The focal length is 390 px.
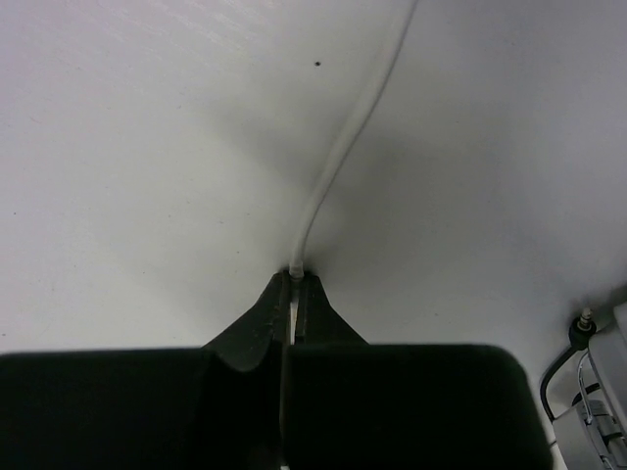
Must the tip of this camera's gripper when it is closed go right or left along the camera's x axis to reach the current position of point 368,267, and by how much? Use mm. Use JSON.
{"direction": "right", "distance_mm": 26}

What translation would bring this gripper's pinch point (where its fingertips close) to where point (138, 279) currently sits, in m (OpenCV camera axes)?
(-0.066, 0.000, 0.007)

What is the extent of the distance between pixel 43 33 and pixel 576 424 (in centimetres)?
23.7

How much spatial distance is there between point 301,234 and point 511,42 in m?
0.081

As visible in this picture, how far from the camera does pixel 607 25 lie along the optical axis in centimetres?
8.4

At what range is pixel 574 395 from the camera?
0.615 ft

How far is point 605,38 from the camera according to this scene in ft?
0.280

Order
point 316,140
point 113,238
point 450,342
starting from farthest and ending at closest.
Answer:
point 450,342, point 113,238, point 316,140

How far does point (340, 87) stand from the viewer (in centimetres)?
9.7

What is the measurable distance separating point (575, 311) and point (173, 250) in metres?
0.158

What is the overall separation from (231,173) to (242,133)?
15 mm

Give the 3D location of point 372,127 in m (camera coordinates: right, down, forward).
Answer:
(0.015, -0.029, 0.104)

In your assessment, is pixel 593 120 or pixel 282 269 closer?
pixel 593 120

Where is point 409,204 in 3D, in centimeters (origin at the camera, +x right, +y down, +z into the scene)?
(2.9, -1.0, 12.1)

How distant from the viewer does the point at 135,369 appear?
0.109 ft

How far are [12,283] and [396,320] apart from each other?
0.167 meters

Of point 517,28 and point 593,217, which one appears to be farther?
point 593,217

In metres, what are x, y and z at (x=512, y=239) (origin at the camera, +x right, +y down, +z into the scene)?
(0.065, 0.001, 0.128)

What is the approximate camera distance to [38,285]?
6.49 inches

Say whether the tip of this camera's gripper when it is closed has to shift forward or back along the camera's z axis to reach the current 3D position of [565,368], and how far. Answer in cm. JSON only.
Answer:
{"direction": "forward", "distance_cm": 2.6}

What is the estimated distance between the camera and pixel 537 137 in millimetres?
103

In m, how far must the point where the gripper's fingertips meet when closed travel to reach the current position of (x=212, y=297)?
0.040

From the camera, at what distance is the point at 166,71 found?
0.098 meters

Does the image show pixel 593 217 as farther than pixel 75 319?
No

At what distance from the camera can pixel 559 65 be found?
90 millimetres

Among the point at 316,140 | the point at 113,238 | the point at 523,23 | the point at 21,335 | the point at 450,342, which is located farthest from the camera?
the point at 21,335
